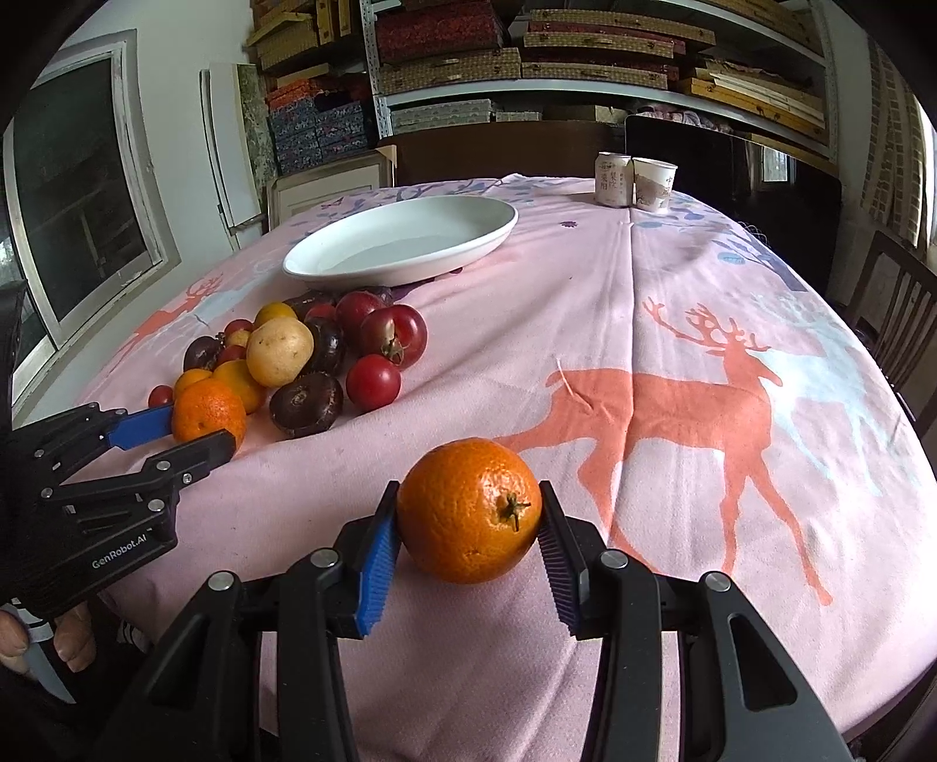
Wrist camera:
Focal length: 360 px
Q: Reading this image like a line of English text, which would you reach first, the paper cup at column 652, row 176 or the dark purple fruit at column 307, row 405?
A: the dark purple fruit
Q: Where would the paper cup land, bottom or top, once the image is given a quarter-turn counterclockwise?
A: top
